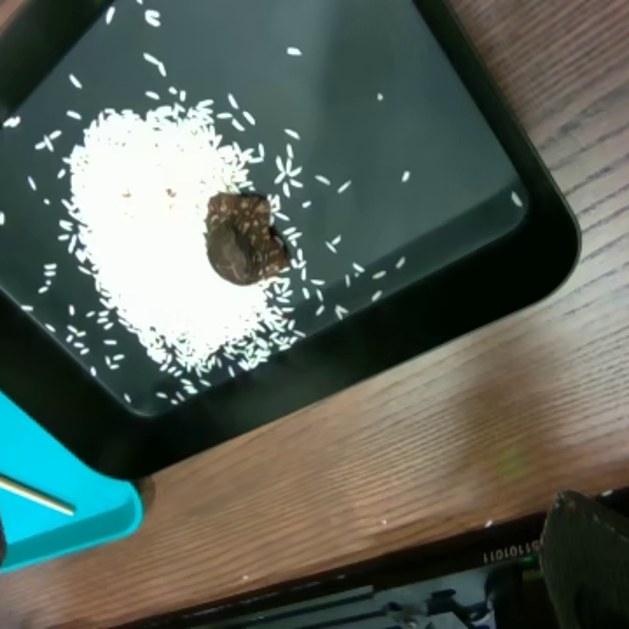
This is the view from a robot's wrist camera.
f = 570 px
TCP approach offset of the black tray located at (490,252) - 6.2 in
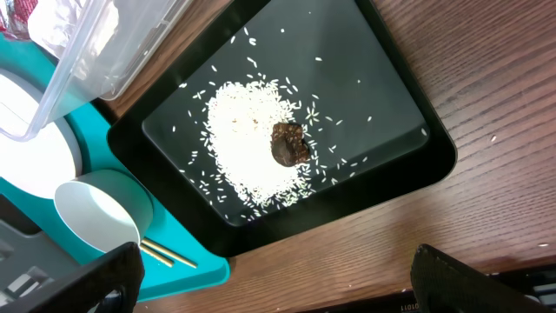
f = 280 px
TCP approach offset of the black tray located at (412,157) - 5.8 in
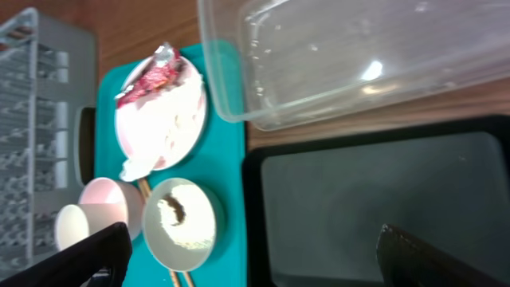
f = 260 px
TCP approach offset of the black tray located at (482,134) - 6.4 in
